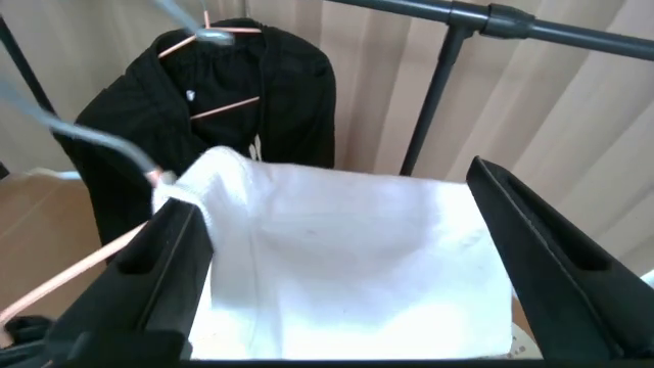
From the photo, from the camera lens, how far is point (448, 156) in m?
0.94

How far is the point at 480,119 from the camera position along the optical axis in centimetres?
83.5

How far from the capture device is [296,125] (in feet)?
2.00

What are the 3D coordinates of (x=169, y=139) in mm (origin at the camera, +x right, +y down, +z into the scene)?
(-247, -70, 522)

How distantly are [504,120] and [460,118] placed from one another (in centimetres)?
10.7

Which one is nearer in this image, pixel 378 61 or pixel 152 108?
pixel 152 108

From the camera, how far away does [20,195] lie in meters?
1.39

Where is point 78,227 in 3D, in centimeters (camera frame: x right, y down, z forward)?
(-100.4, 17.9, 132.7)

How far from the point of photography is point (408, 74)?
0.77m

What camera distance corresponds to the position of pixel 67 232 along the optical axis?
51.51 inches

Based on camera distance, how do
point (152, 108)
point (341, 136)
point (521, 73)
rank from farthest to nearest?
1. point (341, 136)
2. point (521, 73)
3. point (152, 108)

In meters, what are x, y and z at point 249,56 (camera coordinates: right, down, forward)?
(-0.117, -0.200, 0.519)

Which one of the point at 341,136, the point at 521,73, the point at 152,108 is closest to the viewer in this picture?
the point at 152,108

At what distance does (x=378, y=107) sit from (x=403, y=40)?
19.8 cm

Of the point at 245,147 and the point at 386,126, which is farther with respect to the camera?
the point at 386,126

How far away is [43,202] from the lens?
138.1 centimetres

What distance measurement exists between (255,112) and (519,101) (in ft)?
2.05

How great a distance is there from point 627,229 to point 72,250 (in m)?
1.87

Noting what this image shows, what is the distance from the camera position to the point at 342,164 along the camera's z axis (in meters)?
1.09

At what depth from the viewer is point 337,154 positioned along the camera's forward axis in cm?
107.3

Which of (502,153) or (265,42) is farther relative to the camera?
(502,153)

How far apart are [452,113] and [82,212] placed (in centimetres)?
148.3

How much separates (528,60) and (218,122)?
650mm
